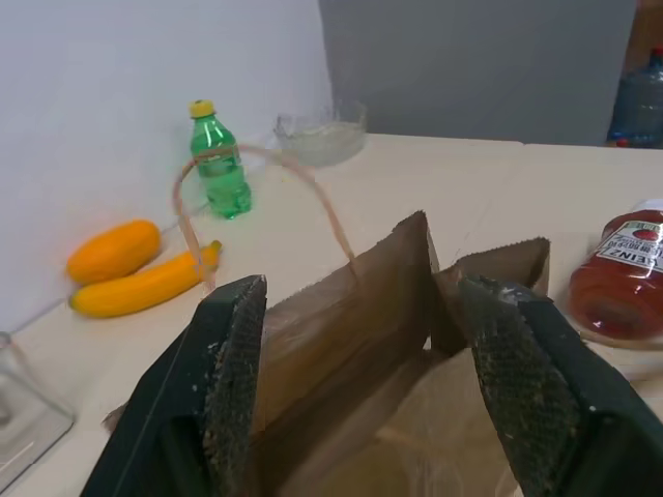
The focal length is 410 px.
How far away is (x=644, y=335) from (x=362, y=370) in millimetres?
225

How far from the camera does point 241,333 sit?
7.8 centimetres

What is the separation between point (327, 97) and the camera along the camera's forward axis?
0.86 m

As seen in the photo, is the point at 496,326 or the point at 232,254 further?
the point at 232,254

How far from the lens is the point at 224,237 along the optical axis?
1.836 ft

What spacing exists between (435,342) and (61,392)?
1.097 feet

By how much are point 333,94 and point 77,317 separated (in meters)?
0.64

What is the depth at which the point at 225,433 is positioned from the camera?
67mm

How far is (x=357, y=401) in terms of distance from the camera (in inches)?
10.82

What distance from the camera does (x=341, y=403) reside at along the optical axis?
0.27 meters

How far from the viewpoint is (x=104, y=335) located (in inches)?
16.89

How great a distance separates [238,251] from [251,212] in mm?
100

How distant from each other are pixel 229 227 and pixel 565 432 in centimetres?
55.2

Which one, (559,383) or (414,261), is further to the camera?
(414,261)

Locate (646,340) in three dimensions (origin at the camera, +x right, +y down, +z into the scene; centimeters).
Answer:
(24.3, 6.9, 31.0)

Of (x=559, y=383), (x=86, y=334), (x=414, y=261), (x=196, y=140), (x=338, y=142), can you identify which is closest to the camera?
(x=559, y=383)

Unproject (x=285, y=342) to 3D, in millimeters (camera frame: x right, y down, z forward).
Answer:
(-23, 47, 210)

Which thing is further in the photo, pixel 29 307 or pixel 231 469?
pixel 29 307

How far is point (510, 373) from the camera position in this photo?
0.249 feet

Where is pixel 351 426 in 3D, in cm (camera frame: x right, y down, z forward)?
(1.4, 11.7, 27.2)

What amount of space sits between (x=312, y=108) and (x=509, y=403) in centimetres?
81.8

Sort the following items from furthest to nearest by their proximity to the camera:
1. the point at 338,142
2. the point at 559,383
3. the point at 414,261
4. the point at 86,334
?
the point at 338,142 → the point at 86,334 → the point at 414,261 → the point at 559,383

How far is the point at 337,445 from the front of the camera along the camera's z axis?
266mm
